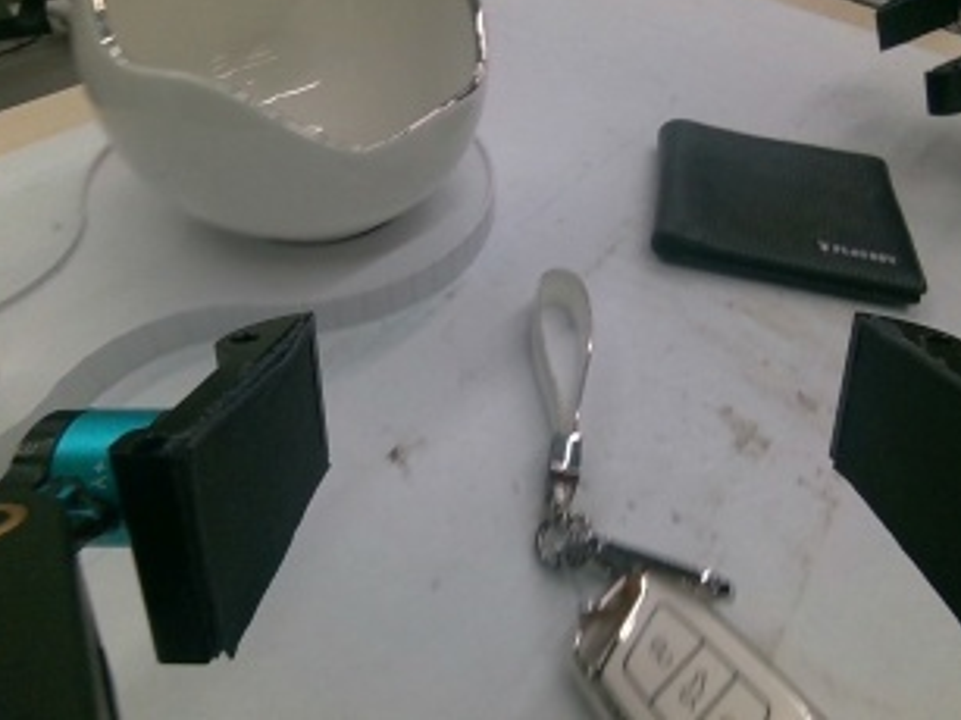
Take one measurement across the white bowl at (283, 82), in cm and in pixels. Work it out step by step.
Physical size: about 11.8 cm
Edges: (95, 104), (480, 104)
Size in the image = 480 - 95 = 385 px
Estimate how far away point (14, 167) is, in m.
0.30
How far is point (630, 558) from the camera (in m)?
0.18
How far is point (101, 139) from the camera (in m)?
0.32
